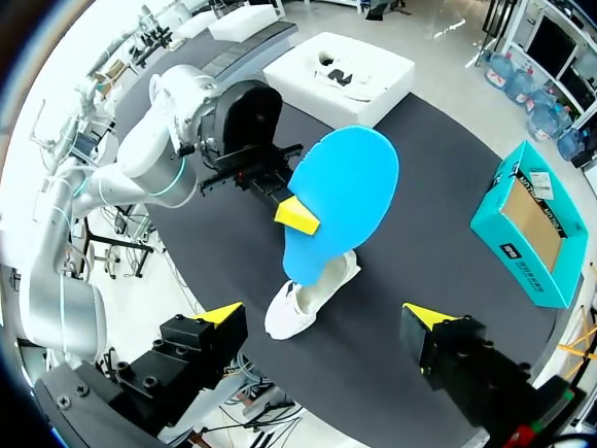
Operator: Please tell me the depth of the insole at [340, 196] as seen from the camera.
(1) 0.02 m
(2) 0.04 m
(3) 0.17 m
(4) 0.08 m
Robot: (3)
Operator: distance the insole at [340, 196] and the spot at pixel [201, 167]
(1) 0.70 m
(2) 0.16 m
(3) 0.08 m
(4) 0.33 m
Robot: (1)
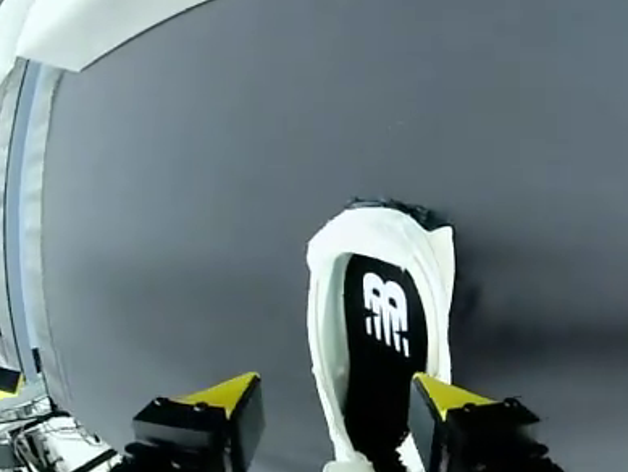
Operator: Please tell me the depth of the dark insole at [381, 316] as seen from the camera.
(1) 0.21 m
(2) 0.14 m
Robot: (1)
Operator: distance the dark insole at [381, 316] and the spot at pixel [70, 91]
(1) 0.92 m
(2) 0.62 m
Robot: (2)
